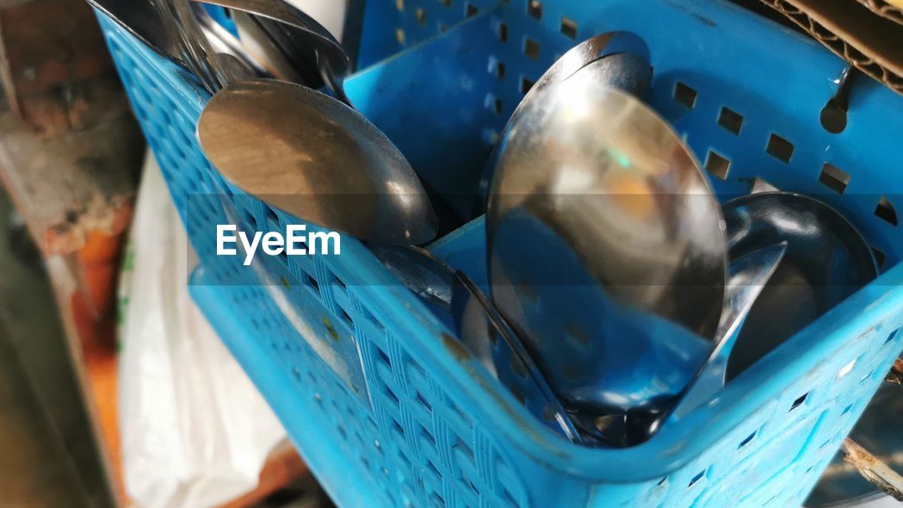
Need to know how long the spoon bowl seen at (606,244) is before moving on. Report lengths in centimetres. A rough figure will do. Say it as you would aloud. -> Seven centimetres
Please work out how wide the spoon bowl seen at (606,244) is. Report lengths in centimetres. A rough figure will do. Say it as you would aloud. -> Five centimetres
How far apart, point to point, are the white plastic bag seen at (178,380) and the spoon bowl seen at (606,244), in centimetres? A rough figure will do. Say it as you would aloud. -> Twenty-seven centimetres
